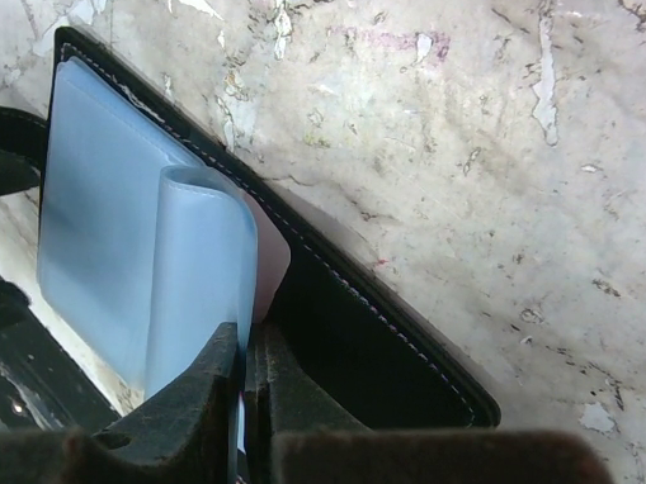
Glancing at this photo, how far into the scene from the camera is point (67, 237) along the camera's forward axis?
0.18 m

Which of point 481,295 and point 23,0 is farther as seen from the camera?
point 23,0

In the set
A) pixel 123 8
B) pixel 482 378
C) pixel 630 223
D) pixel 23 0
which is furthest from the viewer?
pixel 23 0

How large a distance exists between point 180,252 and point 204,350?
3.9 centimetres

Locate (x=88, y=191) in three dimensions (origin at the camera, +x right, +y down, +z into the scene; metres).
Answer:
(-0.075, -0.016, 0.169)

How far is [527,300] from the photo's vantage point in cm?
10.8

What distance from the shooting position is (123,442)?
0.07 metres

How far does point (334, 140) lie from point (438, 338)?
4.9 centimetres

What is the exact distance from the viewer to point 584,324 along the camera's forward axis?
0.10 metres

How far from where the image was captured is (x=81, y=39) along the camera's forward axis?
16.0 centimetres

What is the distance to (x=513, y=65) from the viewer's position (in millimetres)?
97

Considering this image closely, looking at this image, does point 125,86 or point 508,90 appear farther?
point 125,86

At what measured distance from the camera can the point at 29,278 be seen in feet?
0.79

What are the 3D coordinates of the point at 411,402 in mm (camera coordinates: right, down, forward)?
(20, 37, 127)

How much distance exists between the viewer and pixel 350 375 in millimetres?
135

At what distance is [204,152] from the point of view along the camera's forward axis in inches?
5.69

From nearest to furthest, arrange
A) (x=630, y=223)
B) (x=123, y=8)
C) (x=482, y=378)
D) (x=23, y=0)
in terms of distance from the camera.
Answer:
(x=630, y=223) < (x=482, y=378) < (x=123, y=8) < (x=23, y=0)

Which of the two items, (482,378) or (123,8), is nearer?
(482,378)

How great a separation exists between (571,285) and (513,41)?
44mm

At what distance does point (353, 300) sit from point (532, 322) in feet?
0.12

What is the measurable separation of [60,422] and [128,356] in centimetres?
12.6

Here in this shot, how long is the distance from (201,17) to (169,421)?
0.10 m

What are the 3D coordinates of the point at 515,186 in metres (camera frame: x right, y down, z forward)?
(0.035, -0.010, 0.103)
